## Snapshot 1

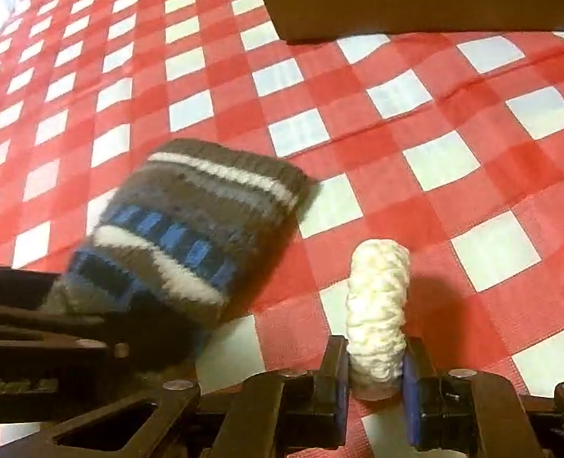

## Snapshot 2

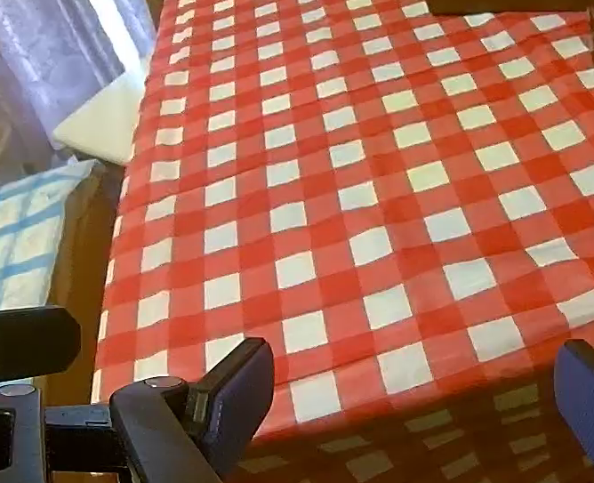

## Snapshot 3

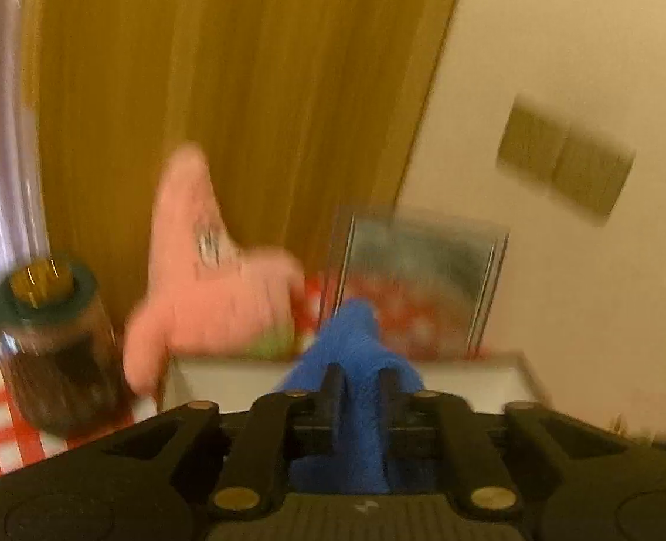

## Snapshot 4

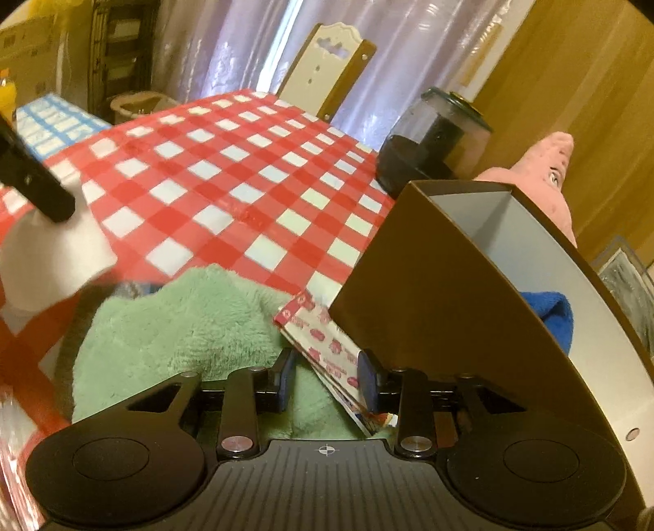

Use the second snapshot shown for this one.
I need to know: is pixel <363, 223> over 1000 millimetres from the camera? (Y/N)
N
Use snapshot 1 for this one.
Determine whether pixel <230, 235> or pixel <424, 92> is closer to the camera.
pixel <230, 235>
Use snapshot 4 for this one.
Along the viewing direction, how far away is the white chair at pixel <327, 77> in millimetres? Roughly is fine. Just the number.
753
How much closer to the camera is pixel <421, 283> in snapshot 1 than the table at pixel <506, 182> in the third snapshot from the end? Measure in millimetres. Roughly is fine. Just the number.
267
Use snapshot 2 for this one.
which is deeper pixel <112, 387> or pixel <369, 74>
pixel <369, 74>
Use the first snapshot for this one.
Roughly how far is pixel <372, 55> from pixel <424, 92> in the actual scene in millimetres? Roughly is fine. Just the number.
48
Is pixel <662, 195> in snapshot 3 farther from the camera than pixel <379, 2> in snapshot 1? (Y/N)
Y
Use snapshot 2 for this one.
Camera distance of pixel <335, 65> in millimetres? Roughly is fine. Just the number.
637
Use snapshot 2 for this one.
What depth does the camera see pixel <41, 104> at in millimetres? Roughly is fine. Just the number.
2051
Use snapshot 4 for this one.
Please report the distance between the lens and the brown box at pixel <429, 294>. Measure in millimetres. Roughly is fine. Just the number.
150
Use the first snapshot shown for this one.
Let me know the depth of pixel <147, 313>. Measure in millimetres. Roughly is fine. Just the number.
181
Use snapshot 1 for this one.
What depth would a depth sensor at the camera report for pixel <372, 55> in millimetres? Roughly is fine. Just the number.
279
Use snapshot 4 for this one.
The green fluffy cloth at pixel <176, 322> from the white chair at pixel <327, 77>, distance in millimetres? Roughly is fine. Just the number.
893
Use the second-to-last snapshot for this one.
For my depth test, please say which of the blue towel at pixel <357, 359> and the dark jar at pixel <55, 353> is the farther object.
dark jar
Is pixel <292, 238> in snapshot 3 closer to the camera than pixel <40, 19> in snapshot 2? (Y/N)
Y
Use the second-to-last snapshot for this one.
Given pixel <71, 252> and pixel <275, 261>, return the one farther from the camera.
pixel <275, 261>
